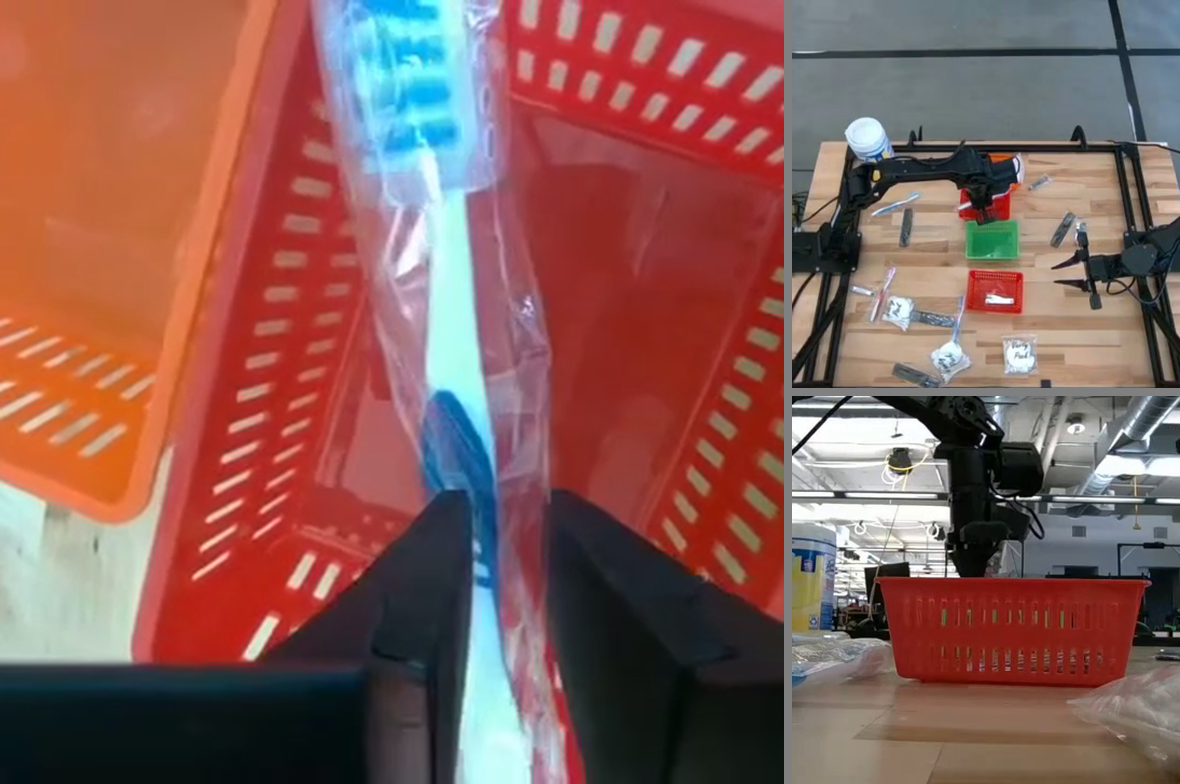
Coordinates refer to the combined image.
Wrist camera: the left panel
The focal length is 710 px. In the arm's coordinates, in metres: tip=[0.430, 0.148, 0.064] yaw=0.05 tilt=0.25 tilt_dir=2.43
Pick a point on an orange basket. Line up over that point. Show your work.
Orange basket: at (9, 240)
Going straight down, the gripper lands at: (542, 431)
Gap right in the image ≈ -0.138 m
Gap up in the image ≈ 0.047 m
Image right, in the arm's axes = (cos(yaw), sin(yaw)) = (cos(0.05), sin(0.05)) = (0.999, 0.050)
Image up, in the arm's axes = (-sin(yaw), cos(yaw)) = (-0.050, 0.999)
Move = gap right · image right + gap up · image up = -0.138 · (0.999, 0.050) + 0.047 · (-0.050, 0.999) = (-0.140, 0.040) m
Goal = tip + move = (0.430, 0.148) + (-0.140, 0.040) = (0.290, 0.188) m
Distance to move = √((-0.140)² + 0.040²) = 0.146 m
Lined up before moving (within 0.02 m)? 0.146 ≥ 0.02, so no
